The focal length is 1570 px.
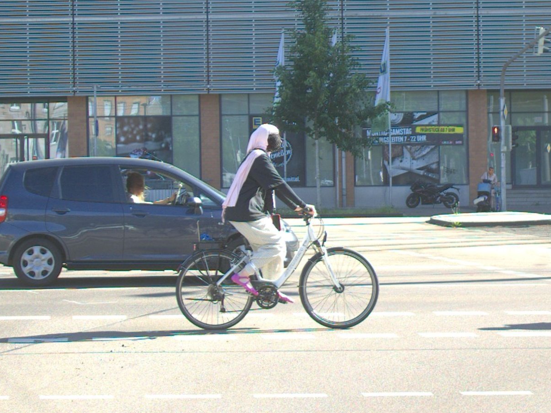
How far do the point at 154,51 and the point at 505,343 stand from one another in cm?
5047

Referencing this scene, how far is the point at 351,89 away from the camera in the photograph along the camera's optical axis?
5333 centimetres

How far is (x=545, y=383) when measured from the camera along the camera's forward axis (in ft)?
35.9

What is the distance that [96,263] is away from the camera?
18502 millimetres

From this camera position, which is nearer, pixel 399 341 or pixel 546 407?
pixel 546 407

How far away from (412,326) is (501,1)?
4920 centimetres

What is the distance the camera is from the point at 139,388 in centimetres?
1051

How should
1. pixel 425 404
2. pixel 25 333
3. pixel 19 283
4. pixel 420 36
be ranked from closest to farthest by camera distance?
pixel 425 404
pixel 25 333
pixel 19 283
pixel 420 36

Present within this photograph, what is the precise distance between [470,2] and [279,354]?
51.3 meters

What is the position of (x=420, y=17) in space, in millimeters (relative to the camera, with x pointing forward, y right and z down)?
(62183, 5753, -7444)

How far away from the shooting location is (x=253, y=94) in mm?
63178

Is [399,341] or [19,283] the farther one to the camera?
[19,283]

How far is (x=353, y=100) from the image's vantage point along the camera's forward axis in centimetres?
5363

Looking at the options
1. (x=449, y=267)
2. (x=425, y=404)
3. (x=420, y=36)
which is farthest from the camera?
(x=420, y=36)

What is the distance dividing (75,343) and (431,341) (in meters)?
2.96

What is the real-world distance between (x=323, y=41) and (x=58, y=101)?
1664 cm

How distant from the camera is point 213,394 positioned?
10.4m

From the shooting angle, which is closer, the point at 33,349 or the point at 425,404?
the point at 425,404

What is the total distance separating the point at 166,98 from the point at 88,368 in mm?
52296

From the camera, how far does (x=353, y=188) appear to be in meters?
63.0

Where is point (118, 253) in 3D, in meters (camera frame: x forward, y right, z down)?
(18.52, -1.85, 0.55)

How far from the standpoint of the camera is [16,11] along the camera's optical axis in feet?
206

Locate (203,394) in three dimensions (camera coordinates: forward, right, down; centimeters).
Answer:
(1046, -48, 124)
